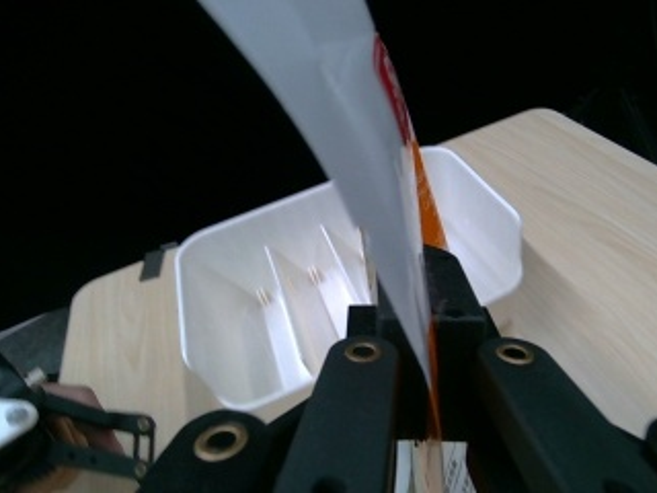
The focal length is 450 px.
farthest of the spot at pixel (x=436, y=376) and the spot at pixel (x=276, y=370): the spot at pixel (x=276, y=370)
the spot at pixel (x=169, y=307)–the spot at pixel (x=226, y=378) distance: 6.3 inches
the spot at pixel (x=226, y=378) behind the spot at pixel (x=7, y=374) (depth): 3.2 inches
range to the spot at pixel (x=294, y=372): 13.9 inches
